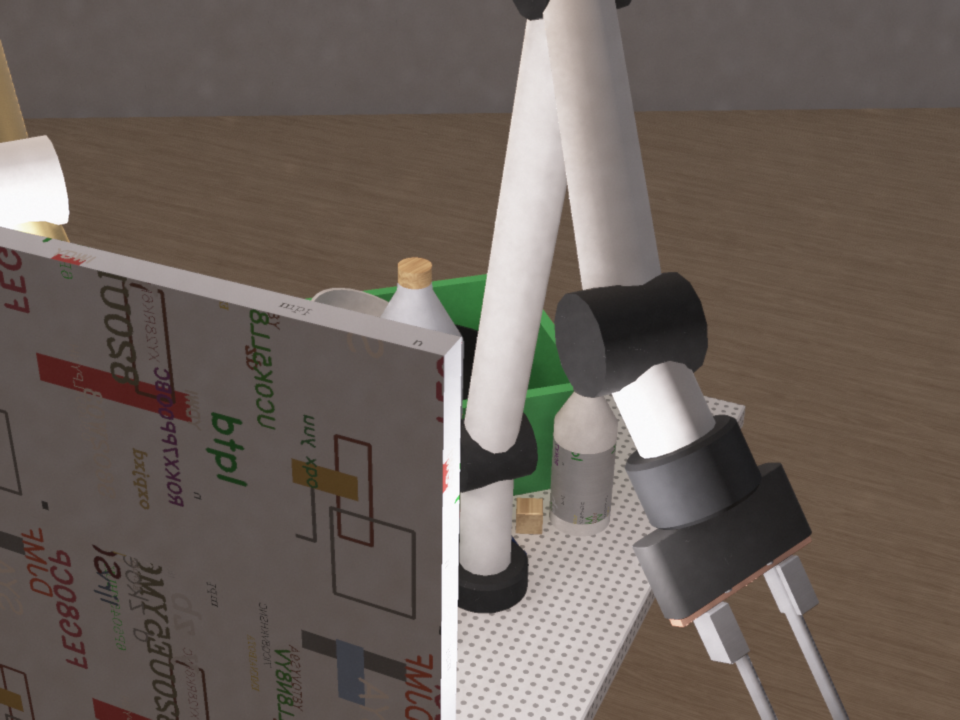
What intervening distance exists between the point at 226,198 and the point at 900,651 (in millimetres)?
2287

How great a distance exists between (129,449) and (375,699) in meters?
0.20

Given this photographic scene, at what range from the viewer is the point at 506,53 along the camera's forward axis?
4502 mm

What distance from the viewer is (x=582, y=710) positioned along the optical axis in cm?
124.8

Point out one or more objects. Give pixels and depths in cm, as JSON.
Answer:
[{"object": "bottle", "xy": [583, 465], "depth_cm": 140.8}]

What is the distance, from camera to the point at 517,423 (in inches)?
49.50

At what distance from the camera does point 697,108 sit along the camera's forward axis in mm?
4649

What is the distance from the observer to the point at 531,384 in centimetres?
163.8

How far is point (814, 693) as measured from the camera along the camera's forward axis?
242.7cm

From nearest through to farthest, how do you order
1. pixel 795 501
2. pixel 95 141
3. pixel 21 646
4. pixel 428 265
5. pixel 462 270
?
pixel 795 501 → pixel 21 646 → pixel 428 265 → pixel 462 270 → pixel 95 141

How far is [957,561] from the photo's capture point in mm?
2732

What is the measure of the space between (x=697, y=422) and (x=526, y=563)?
544 mm

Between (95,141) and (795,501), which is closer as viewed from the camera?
(795,501)

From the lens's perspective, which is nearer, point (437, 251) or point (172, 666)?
point (172, 666)

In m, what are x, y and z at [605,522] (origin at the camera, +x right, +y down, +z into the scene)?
(0.126, 0.164, 1.459)

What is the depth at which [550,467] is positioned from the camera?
4.936 ft

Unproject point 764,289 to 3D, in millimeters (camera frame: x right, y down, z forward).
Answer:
(713, -177, 3634)

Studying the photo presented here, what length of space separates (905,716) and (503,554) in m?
1.31
